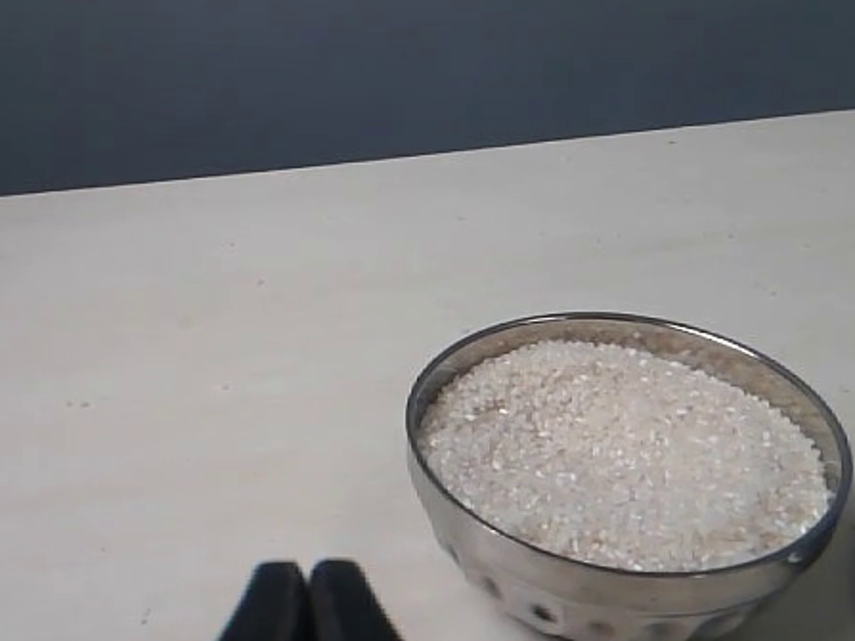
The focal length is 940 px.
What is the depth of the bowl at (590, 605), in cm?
27.8
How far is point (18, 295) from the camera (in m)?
0.55
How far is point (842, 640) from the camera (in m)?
0.32
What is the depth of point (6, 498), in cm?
40.2
